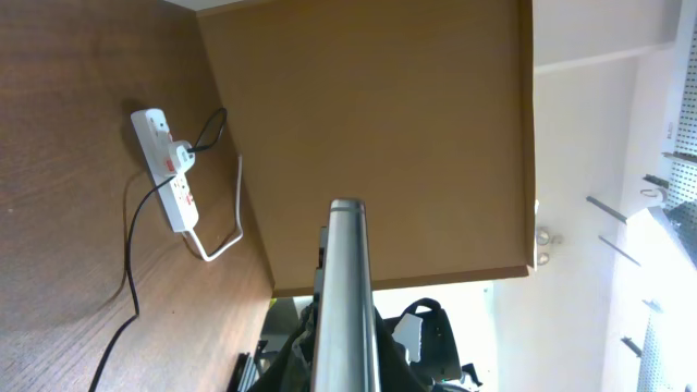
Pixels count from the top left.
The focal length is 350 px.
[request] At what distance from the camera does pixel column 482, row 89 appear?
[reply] 34.9 in
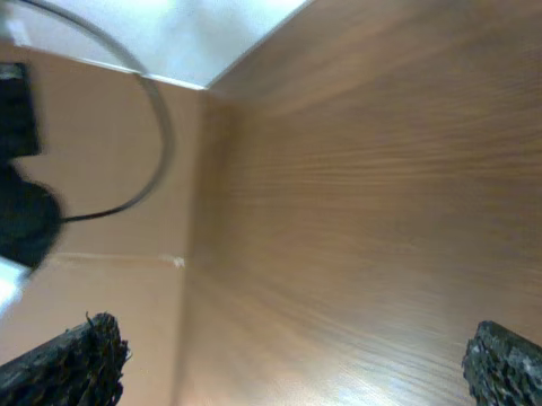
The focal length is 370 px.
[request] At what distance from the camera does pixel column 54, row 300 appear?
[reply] 30.1 in
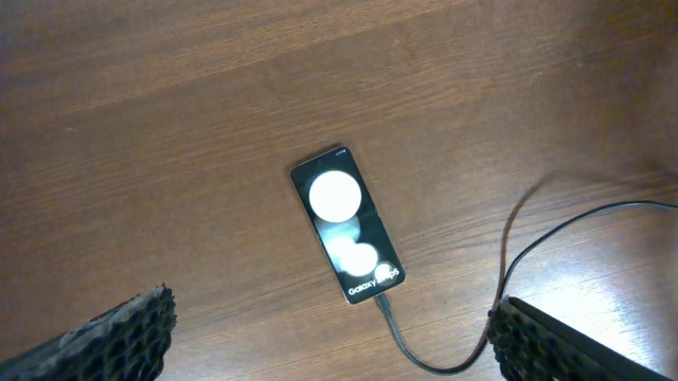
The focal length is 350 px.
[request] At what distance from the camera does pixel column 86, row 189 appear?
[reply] 15.1 in
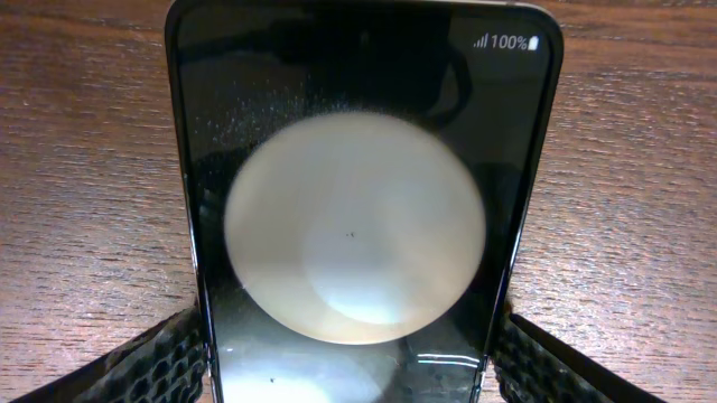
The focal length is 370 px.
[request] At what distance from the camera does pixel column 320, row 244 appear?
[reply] 3.0 in
